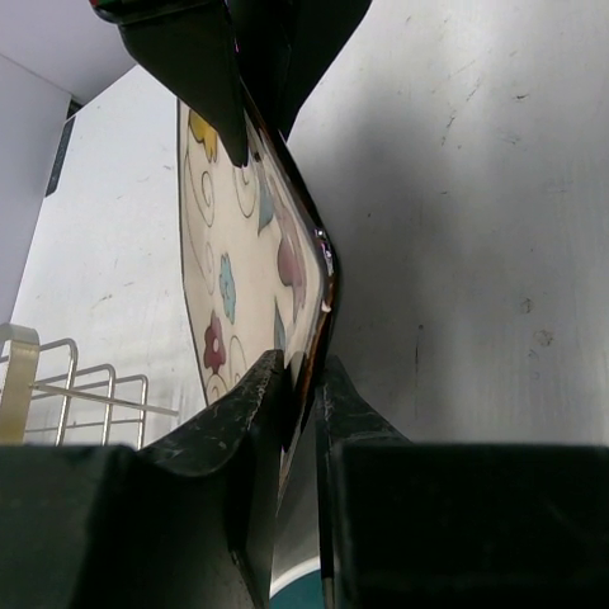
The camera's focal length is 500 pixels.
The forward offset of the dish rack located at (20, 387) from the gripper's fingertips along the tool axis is 4.1 centimeters.
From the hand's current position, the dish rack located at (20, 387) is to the left.
